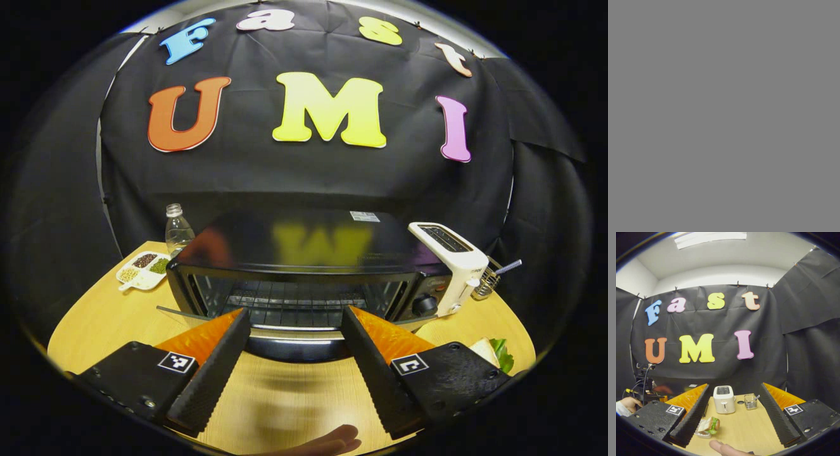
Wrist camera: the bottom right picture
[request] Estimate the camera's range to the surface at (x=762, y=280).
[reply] 114.3 cm.
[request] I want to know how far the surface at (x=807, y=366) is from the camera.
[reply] 61.2 cm.
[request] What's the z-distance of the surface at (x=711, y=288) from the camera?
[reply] 106.0 cm.
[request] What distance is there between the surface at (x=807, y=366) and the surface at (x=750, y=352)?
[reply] 56.3 cm.
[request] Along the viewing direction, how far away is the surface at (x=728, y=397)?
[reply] 50.5 cm.
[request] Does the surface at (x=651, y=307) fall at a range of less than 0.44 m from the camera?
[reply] No.
